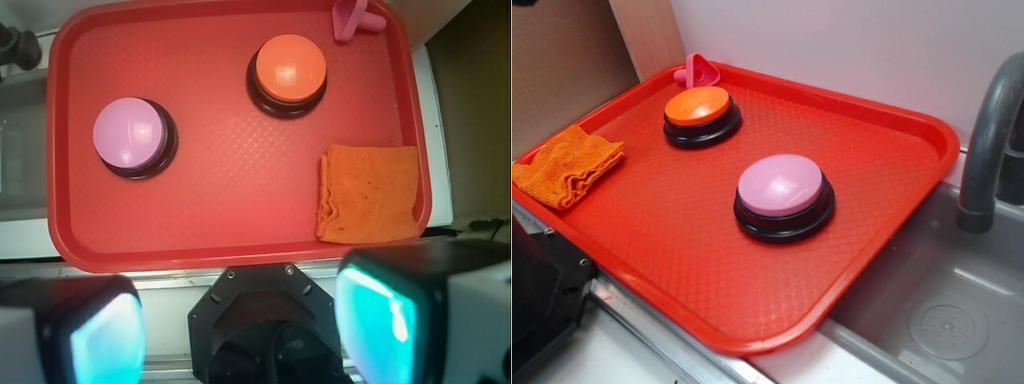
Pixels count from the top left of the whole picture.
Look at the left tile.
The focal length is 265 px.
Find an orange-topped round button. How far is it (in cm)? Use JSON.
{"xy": [286, 68], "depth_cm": 24.6}
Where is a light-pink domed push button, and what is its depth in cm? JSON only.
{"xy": [132, 134], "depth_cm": 25.3}
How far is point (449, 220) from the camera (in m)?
0.308
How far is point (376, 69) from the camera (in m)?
0.301
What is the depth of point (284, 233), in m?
0.287
